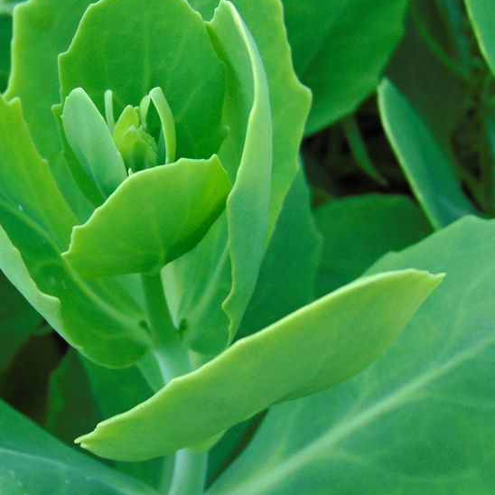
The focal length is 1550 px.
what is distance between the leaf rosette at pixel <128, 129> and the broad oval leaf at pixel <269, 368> Around 2in, point to point.
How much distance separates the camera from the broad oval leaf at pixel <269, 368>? Estimated at 9in.
